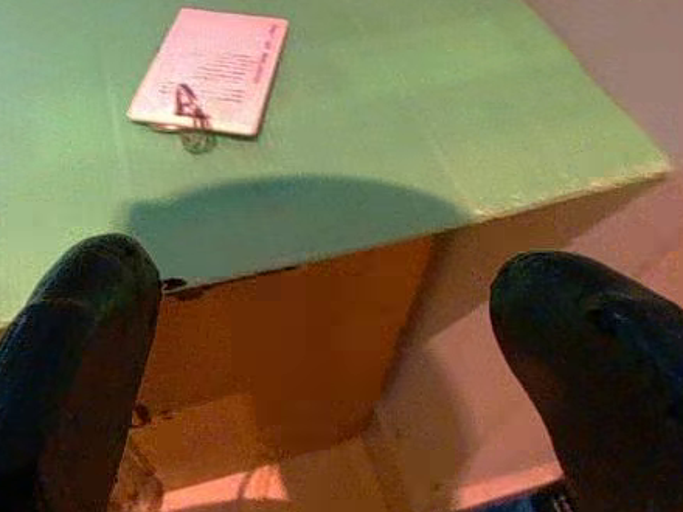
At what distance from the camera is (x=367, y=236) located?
0.737 feet

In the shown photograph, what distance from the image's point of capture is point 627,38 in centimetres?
27.2

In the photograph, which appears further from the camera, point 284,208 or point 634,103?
point 634,103

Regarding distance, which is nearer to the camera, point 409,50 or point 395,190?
point 395,190

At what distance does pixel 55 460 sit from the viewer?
2.33 inches

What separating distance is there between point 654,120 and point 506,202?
8.3 centimetres

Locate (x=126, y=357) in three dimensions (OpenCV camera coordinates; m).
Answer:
(-0.029, 0.014, 0.083)

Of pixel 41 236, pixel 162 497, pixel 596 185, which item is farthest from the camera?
pixel 162 497

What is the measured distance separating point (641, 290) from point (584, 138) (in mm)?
191

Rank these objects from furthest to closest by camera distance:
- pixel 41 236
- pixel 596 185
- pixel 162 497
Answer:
pixel 162 497, pixel 596 185, pixel 41 236

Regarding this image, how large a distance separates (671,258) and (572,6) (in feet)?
0.41

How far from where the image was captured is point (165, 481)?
692mm

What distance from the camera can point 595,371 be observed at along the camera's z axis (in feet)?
0.26

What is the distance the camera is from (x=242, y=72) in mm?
260

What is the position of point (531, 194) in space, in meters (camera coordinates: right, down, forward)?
(0.071, -0.023, 0.242)

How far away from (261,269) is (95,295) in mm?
135

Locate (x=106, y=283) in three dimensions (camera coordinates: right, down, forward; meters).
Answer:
(-0.031, 0.004, 0.081)

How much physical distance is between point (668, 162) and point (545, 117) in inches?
2.05

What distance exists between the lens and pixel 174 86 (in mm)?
253

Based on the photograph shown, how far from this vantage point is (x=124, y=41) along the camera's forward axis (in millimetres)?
271

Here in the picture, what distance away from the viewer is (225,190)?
0.23 metres

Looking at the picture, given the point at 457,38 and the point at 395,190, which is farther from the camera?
the point at 457,38

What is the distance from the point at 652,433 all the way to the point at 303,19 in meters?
0.26
